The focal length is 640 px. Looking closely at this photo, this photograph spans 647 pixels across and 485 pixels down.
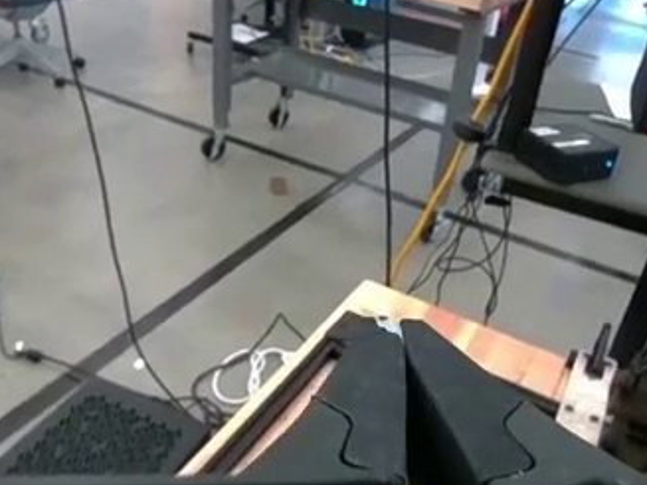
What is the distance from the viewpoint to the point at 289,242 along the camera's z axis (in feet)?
8.85

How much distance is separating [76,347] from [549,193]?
1.62m

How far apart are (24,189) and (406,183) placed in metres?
1.79

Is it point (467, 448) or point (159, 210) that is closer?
point (467, 448)

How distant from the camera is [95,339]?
210.0 centimetres

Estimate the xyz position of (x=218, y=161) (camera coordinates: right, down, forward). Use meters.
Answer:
(-0.533, -0.414, 3.299)

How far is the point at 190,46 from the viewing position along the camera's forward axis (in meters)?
4.81

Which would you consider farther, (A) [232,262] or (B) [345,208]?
(B) [345,208]

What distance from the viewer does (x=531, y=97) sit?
1026 millimetres

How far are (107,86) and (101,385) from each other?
10.644ft

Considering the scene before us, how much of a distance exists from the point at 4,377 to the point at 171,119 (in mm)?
2077

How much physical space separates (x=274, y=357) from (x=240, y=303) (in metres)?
0.34

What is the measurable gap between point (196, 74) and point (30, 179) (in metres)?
1.67

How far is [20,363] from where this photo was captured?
6.492 ft

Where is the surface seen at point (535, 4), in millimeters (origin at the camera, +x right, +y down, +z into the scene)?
(332, -372, 989)

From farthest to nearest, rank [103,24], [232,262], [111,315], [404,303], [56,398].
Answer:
[103,24] > [232,262] > [111,315] > [56,398] > [404,303]

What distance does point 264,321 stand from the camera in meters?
2.24

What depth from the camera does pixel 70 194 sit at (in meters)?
2.89

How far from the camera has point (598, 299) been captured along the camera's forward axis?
2531 millimetres

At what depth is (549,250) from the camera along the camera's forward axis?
2.83 metres

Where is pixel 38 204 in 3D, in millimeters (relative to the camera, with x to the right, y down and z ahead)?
(-1222, -162, 2793)

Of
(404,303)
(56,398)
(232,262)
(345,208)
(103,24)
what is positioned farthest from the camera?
(103,24)

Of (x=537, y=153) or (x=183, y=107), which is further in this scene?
(x=183, y=107)
